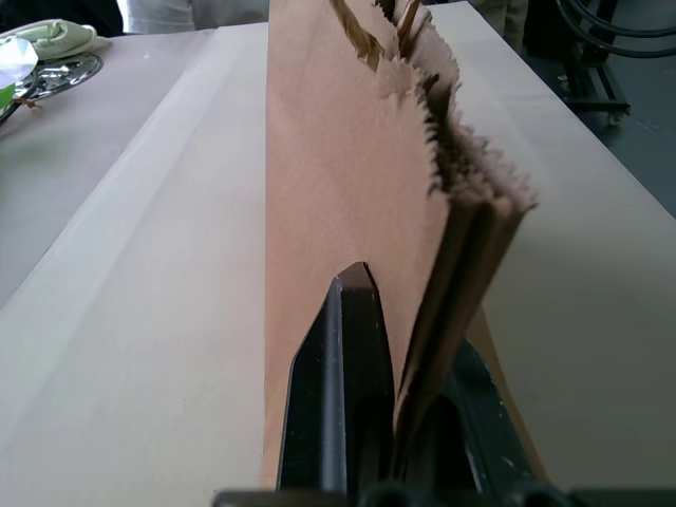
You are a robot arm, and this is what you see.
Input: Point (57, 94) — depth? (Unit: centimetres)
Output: 47 cm
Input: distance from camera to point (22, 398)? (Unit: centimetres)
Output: 19 cm
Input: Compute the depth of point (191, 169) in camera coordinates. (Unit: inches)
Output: 12 in
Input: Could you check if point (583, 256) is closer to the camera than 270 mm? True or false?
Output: True
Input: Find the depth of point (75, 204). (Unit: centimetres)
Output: 30 cm
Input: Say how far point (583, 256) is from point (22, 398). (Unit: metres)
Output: 0.27 m
